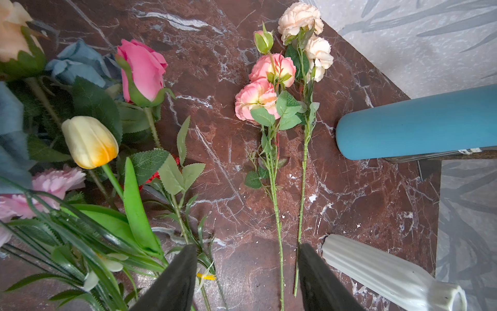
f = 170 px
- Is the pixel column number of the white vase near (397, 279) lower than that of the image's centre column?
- no
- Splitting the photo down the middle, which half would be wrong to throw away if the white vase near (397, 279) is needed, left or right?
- right
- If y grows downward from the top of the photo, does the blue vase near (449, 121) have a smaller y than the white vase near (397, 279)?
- yes
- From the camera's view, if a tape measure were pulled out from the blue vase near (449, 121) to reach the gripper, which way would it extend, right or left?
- left
